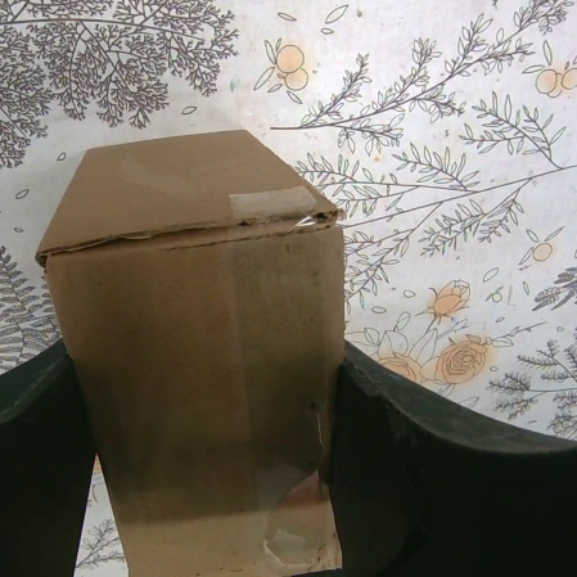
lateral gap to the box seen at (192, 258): 0.3 centimeters to the left
